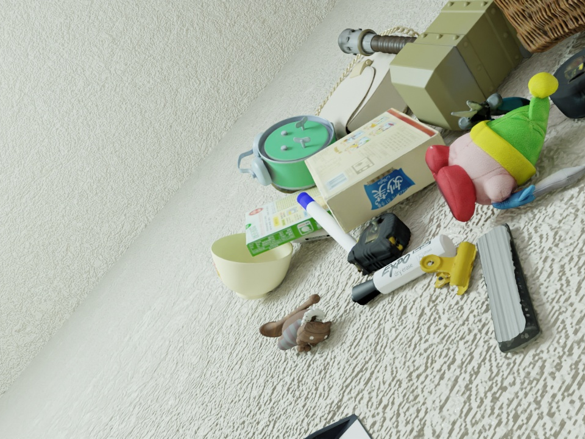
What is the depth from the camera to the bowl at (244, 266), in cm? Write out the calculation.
Edges: (211, 256), (292, 256)
Real size parallel to the image plane ≈ 11.8 cm
Size in pixels = 292 - 211 = 81 px
Focal length ≈ 560 px
Depth = focal length · real size / size in pixels = 560 · 11.8 / 81 = 81.6 cm
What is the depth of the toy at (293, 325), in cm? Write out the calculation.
Edges: (260, 333), (320, 297)
Real size parallel to the image plane ≈ 7.8 cm
Size in pixels = √((320 - 260)² + (333 - 297)²) = 70 px
Depth = focal length · real size / size in pixels = 560 · 7.8 / 70 = 62.4 cm
